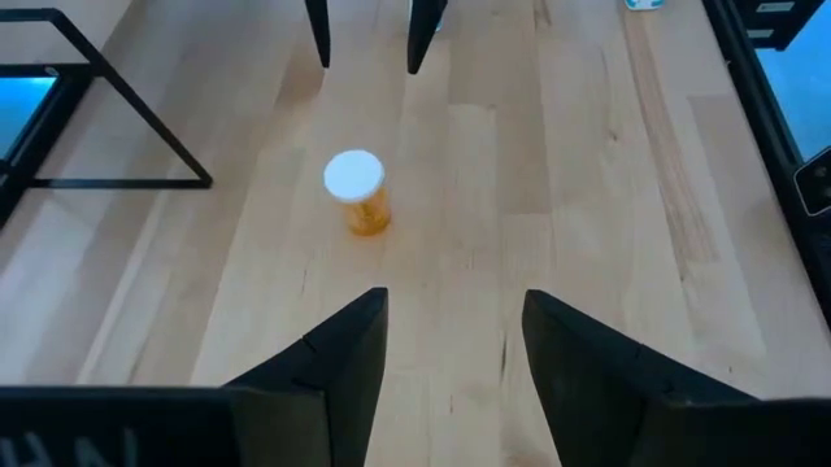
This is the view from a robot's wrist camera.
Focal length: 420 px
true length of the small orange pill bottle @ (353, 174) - 73 mm
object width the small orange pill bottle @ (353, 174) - 37 mm
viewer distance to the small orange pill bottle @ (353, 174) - 320 mm
